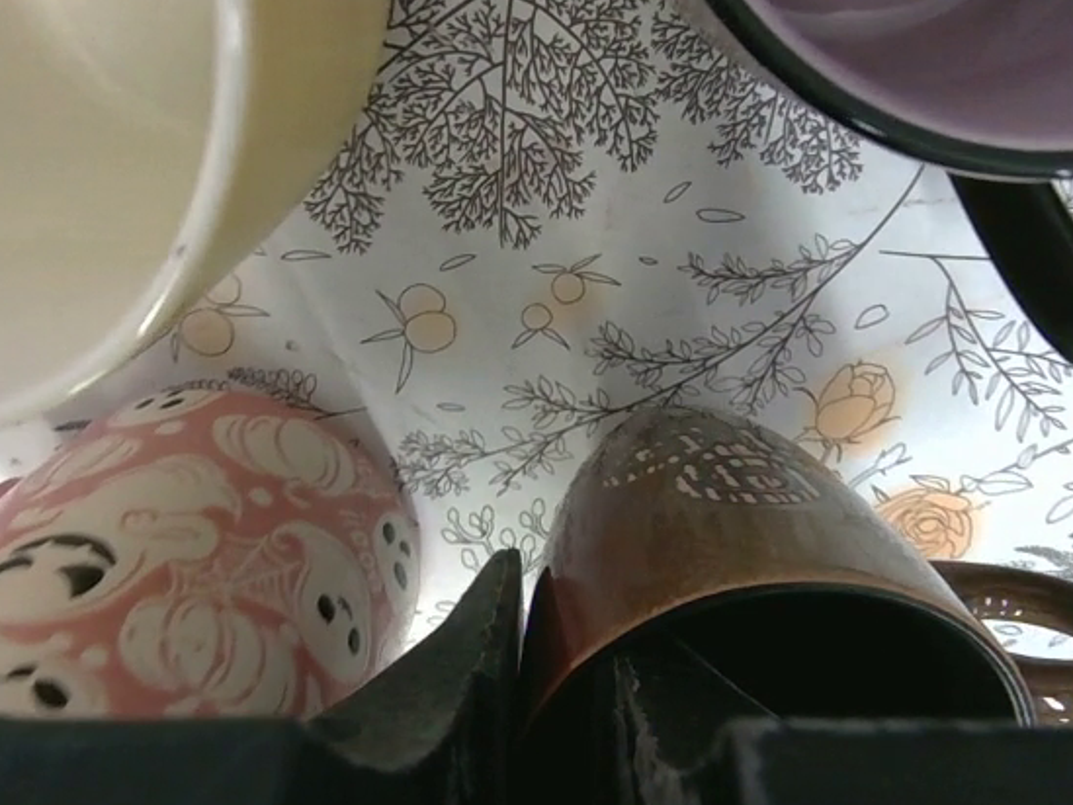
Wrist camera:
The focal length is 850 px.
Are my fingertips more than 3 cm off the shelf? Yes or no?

Yes

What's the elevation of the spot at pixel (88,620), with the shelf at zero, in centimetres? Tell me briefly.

The spot at pixel (88,620) is 7.7 cm above the shelf.

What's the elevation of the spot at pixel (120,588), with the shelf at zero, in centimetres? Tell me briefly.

Relative to the shelf, the height of the spot at pixel (120,588) is 7.0 cm.

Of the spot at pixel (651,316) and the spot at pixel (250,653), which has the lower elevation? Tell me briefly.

The one that's lower is the spot at pixel (651,316).

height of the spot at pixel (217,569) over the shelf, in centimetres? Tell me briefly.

The spot at pixel (217,569) is 5.9 cm above the shelf.

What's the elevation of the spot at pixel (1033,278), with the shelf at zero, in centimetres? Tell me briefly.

The spot at pixel (1033,278) is 4.6 cm above the shelf.

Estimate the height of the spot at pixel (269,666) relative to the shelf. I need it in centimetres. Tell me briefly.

The spot at pixel (269,666) is 6.9 cm above the shelf.

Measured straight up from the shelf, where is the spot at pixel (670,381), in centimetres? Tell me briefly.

Relative to the shelf, the height of the spot at pixel (670,381) is 0.0 cm.

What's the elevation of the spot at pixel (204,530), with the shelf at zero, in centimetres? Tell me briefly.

The spot at pixel (204,530) is 5.1 cm above the shelf.

